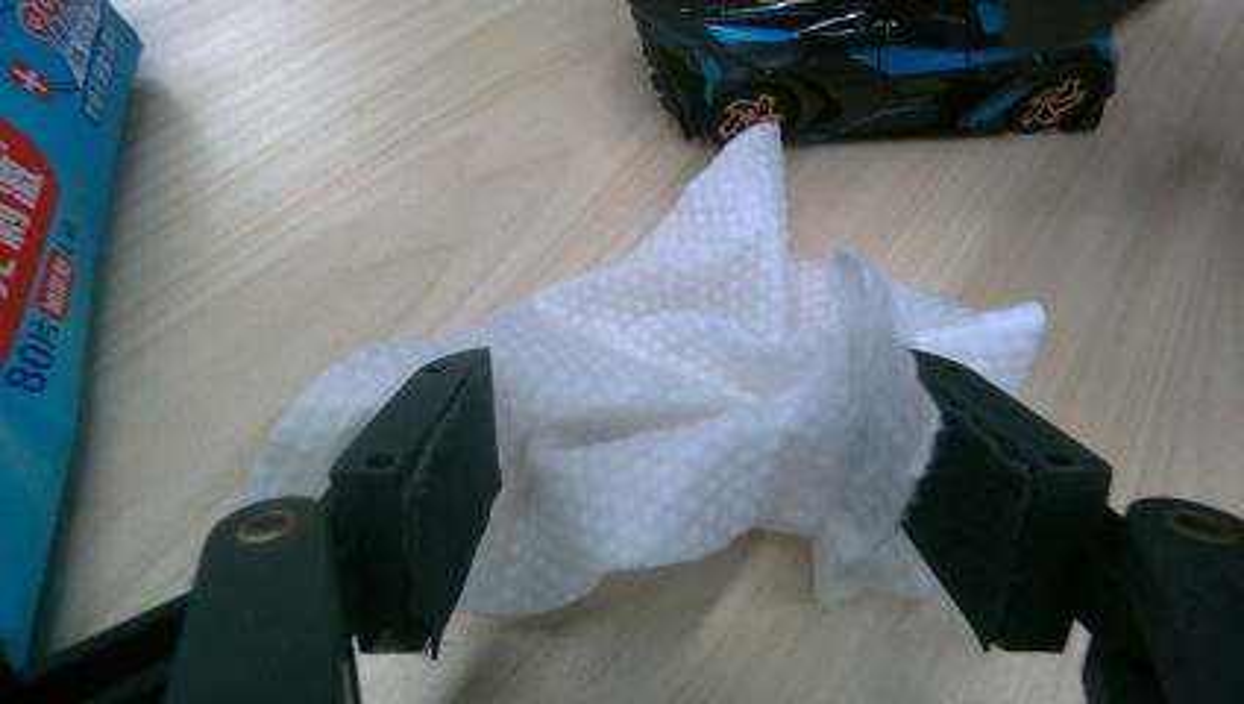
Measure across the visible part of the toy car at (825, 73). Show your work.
Actual size ≈ 12.6 cm
Opposite edges: (652, 73), (1116, 73)
Apparent size = 1116 − 652 = 464 px
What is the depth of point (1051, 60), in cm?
16.5
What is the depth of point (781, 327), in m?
0.110
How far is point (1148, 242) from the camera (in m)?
0.168
